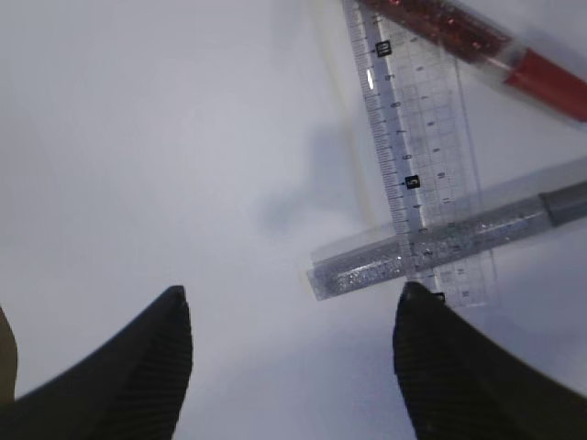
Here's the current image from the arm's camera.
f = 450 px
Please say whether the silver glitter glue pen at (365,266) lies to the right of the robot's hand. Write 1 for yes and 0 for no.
1
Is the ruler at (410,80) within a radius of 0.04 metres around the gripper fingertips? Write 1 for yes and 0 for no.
0
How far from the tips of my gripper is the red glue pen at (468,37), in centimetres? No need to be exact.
roughly 11 centimetres
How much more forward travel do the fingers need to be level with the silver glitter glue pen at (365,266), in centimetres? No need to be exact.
About 6 centimetres along the axis.
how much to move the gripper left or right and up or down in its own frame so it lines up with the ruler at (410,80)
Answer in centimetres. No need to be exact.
Move 4 centimetres right and 5 centimetres up.
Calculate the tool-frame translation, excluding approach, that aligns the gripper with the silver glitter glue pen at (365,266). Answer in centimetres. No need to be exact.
Shift 3 centimetres right and 3 centimetres down.
